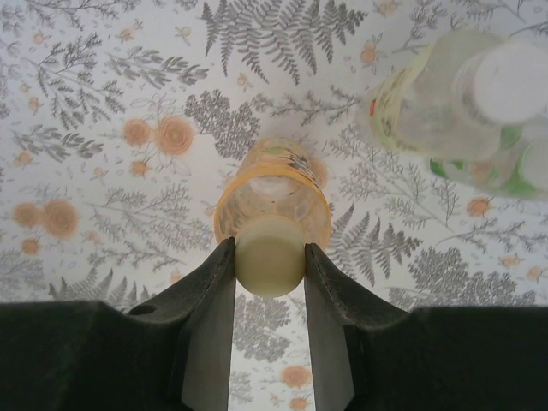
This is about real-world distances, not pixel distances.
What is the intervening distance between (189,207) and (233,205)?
0.666 ft

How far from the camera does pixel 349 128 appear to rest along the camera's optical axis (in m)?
0.336

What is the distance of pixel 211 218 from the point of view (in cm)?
37.0

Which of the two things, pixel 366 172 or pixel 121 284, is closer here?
pixel 366 172

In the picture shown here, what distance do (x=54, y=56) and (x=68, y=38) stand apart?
2.5 cm

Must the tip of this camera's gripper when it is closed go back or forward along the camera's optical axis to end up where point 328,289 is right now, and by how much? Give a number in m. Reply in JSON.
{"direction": "back", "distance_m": 0.059}

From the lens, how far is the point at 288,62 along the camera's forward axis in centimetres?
33.0

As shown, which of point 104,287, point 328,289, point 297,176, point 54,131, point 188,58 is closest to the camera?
point 328,289

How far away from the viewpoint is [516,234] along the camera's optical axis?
33.9 cm

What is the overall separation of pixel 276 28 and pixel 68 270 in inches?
14.28

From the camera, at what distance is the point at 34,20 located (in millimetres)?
348

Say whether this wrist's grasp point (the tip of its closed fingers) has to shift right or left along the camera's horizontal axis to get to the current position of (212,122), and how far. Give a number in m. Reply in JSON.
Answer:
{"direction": "left", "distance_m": 0.064}

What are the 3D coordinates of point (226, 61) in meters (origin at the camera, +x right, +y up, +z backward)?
(-0.049, 0.143, -0.336)

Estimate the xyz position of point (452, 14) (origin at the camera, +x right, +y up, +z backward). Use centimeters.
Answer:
(16.3, 17.4, -30.6)

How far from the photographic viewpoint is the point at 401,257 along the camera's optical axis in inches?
14.03

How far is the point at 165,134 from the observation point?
0.357m

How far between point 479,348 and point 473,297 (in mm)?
387

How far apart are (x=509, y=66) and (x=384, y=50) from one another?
0.725 ft

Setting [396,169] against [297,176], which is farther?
[396,169]

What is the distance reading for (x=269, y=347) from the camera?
394 mm

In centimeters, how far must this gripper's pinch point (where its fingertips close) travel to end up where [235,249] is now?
1.9

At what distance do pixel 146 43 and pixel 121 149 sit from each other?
11.3 centimetres

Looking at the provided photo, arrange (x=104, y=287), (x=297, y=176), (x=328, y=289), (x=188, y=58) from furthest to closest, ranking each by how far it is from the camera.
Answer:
(x=104, y=287) → (x=188, y=58) → (x=297, y=176) → (x=328, y=289)

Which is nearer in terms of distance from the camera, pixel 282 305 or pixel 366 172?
pixel 366 172

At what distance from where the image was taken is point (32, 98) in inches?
14.35

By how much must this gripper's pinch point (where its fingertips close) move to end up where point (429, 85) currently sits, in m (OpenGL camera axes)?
(0.075, 0.076, -0.010)

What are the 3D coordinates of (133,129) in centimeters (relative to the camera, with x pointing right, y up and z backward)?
(-15.3, 8.0, -36.0)
